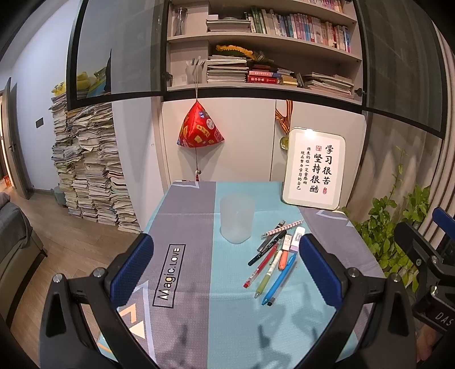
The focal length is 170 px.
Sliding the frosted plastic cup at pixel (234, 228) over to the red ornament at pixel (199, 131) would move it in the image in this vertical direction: up.
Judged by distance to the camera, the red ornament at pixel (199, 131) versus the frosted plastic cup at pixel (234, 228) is farther.
